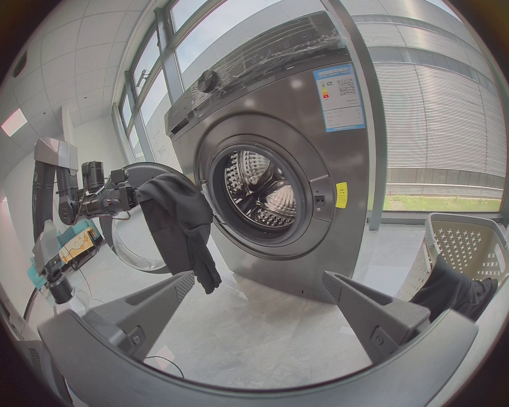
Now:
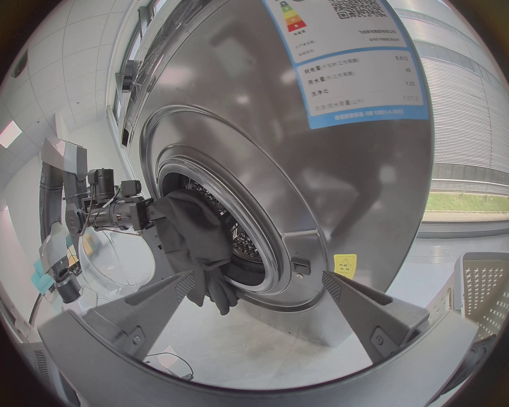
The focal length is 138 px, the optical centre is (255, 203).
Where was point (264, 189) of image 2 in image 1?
[303, 156]
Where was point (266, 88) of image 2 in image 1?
[310, 116]
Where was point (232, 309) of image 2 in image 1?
[247, 283]
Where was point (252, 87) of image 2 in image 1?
[305, 114]
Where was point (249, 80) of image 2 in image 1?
[304, 111]
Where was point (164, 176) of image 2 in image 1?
[224, 154]
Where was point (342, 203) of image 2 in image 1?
[336, 157]
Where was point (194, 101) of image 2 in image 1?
[273, 113]
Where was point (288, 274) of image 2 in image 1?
[310, 211]
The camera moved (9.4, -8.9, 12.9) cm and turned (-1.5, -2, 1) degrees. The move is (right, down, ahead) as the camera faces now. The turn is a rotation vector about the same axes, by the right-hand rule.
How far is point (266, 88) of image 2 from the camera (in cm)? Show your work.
In image 1: (310, 116)
Lens distortion: too large to triangulate
Depth by eye: about 6.7 cm
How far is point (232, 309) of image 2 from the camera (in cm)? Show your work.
In image 1: (247, 283)
Lens distortion: too large to triangulate
Depth by eye: about 52.4 cm
